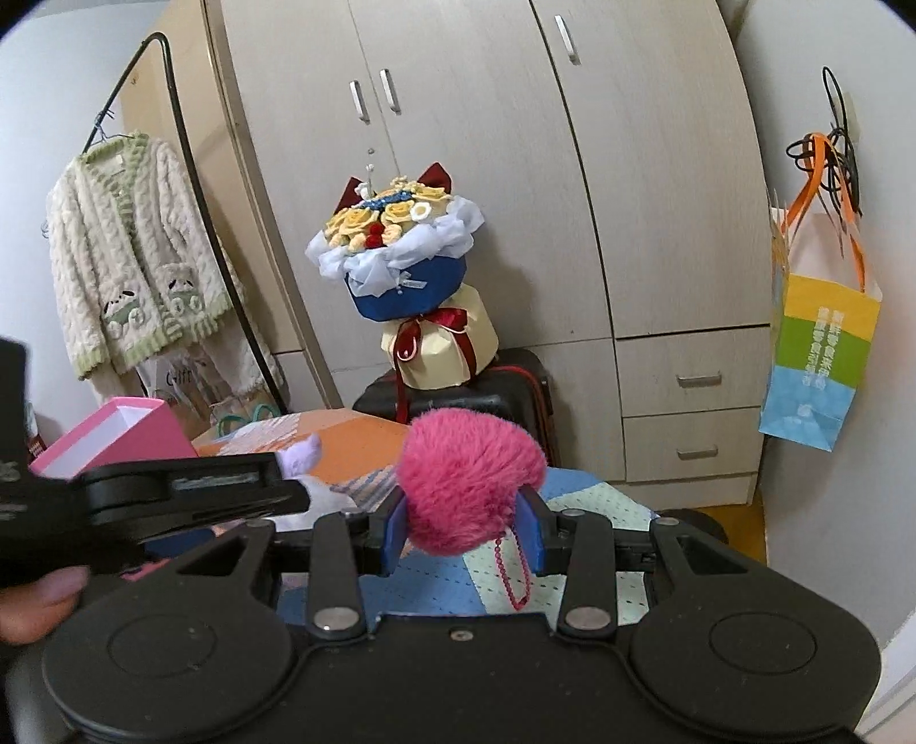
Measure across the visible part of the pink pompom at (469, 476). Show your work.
Physical size: about 5.4 cm
Opposite edges: (447, 556), (487, 413)
Size in the image = sqrt((487 - 447)^2 + (556 - 413)^2) = 148 px
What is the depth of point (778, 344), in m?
0.347
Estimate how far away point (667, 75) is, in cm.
52.4
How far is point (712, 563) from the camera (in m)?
0.070
